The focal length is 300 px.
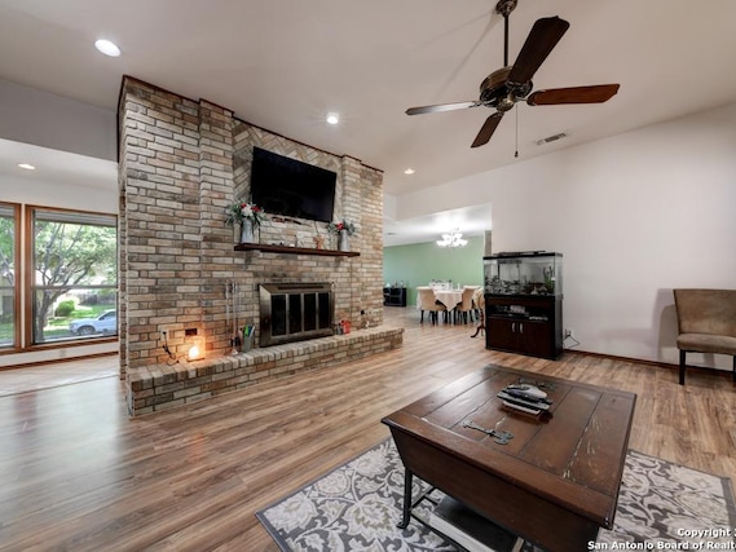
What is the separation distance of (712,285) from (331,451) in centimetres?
474

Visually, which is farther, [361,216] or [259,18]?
[361,216]

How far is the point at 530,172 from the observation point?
5061mm

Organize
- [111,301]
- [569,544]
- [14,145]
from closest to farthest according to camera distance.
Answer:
[569,544] → [14,145] → [111,301]

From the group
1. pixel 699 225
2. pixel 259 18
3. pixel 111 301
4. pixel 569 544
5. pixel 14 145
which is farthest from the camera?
pixel 111 301

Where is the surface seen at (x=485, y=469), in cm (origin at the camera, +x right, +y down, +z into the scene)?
(42, 70, 111)

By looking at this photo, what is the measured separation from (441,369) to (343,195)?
2.89m

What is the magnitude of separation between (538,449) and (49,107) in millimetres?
4813

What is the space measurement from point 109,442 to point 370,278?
3.77m

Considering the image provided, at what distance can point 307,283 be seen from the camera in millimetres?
4072

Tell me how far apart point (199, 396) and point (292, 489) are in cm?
161

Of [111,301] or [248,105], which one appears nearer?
[248,105]

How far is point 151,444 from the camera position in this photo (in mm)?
2021

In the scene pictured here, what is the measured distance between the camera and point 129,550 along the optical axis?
1235 millimetres

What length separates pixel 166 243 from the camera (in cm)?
283

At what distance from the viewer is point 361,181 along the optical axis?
5.02 m

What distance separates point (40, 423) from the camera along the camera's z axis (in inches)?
89.1

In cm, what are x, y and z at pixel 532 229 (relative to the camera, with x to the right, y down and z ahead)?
(266, -77, 507)

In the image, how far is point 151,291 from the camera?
108 inches

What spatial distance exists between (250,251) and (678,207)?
17.3 ft

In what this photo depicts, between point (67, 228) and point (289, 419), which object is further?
point (67, 228)

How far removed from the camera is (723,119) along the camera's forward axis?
3.67m

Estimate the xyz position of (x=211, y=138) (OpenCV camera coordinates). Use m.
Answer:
(-1.72, -1.50, 3.14)
